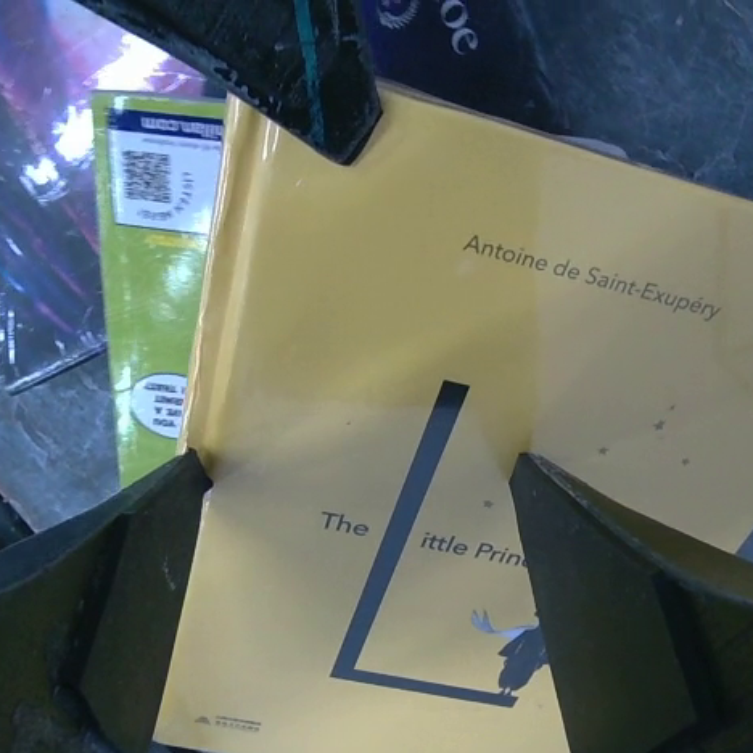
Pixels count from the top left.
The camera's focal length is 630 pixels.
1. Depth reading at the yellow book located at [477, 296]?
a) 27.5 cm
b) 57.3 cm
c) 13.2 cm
c
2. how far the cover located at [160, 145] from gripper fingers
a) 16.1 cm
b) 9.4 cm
b
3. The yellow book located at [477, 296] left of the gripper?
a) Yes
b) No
b
